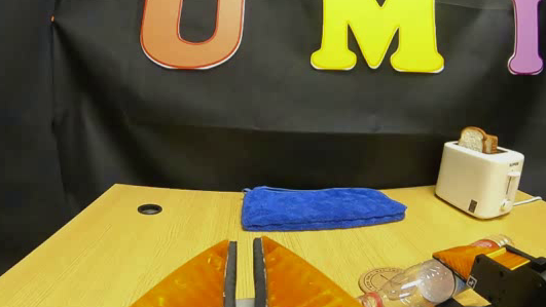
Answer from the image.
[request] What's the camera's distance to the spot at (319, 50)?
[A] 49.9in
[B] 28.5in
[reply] B
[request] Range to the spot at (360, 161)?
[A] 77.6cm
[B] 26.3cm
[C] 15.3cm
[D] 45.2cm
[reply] A
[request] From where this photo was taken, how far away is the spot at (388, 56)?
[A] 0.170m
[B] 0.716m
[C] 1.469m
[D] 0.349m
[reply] B
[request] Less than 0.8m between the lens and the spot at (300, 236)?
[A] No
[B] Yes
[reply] B
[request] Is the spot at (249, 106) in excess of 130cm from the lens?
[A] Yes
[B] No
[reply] B
